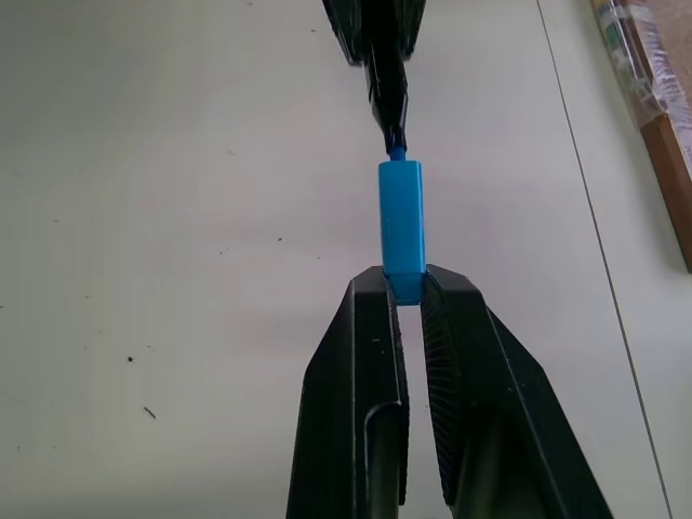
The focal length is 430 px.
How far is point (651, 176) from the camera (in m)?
0.27
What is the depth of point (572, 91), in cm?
27.6
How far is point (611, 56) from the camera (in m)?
0.29
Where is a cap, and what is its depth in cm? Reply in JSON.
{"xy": [401, 228], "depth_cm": 10.0}
